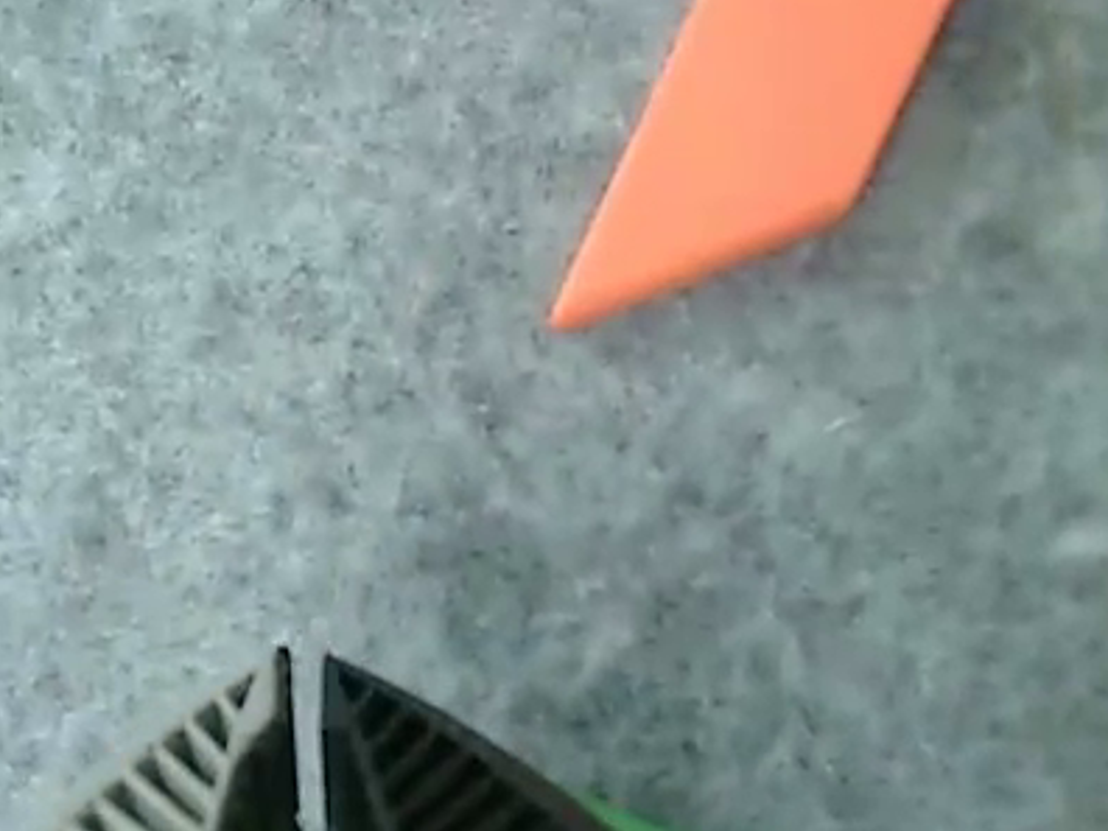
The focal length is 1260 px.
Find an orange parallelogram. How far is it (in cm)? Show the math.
Location: (793, 85)
Edges: (676, 40), (887, 141)
Size in the image = √((887 - 676)² + (141 - 40)²) = 234 px
True size ≈ 2.5 cm
Depth = focal length · true size / size in the image = 1260 · 2.5 / 234 = 13.5 cm
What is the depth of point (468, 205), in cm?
14.7
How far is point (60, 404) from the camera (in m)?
0.16
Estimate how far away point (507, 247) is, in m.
0.15
